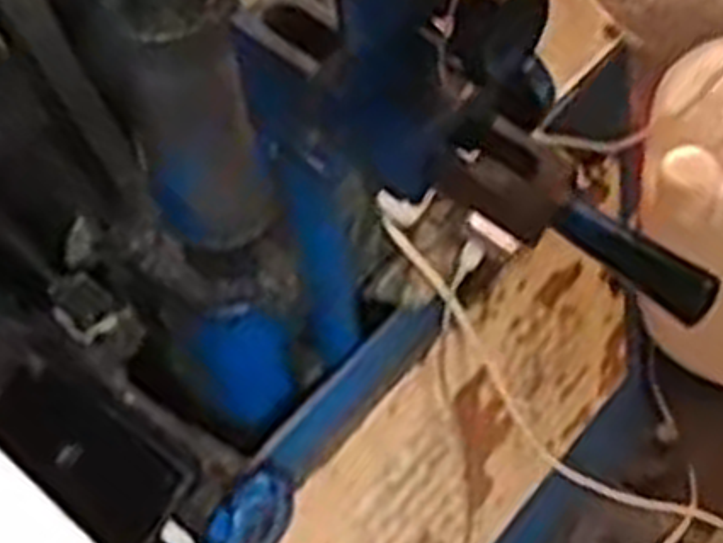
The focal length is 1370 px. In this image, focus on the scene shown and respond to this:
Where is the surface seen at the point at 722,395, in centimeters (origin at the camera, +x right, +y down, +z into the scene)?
(41.2, 14.5, 154.9)

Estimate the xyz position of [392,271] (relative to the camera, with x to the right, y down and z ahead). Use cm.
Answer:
(2.3, -0.1, 96.6)

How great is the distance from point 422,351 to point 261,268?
12.9 cm

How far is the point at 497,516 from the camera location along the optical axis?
120.3 centimetres

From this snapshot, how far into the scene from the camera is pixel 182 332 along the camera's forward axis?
99.1 centimetres

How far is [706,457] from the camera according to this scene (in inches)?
57.11

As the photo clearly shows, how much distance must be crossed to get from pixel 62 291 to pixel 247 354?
12.9 centimetres

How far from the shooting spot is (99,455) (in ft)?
3.079

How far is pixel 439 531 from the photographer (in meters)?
1.121

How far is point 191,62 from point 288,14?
10.2 cm

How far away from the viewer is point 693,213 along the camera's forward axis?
4.546ft

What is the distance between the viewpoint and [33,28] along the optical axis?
3.060ft

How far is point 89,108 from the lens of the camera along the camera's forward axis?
0.962 meters

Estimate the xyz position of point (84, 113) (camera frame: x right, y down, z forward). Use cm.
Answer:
(-18.0, -10.8, 96.0)

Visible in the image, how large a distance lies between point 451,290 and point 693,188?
50.4 centimetres

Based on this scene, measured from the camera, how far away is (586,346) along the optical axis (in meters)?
1.209
